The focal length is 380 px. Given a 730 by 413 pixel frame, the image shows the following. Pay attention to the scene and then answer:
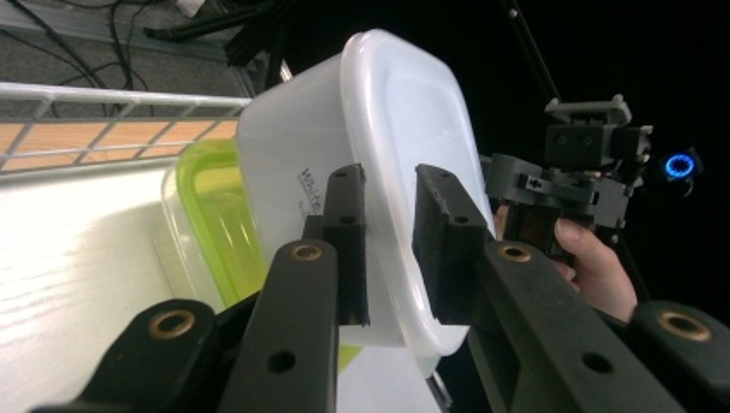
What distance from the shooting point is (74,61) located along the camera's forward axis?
1048 millimetres

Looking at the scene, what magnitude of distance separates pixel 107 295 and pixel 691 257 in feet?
4.17

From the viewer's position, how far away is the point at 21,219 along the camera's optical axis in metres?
0.14

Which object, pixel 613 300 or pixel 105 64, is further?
pixel 105 64

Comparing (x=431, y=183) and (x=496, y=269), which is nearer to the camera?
(x=496, y=269)

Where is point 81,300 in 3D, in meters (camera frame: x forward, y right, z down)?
(0.142, -0.108, 0.036)

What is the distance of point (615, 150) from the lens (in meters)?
0.26

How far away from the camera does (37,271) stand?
0.13 m

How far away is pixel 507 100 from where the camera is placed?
120.3 centimetres

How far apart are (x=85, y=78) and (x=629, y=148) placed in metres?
1.31

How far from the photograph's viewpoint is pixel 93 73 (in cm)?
108.0

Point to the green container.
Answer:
[219,224]

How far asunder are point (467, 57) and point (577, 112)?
1.05 meters

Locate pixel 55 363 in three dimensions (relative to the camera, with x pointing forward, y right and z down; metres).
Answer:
(0.129, -0.108, 0.055)

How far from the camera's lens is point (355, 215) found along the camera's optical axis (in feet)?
0.27

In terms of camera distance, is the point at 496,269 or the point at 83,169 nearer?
the point at 496,269

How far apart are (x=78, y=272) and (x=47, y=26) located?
1.27 meters

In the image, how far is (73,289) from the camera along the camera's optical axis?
0.14 m
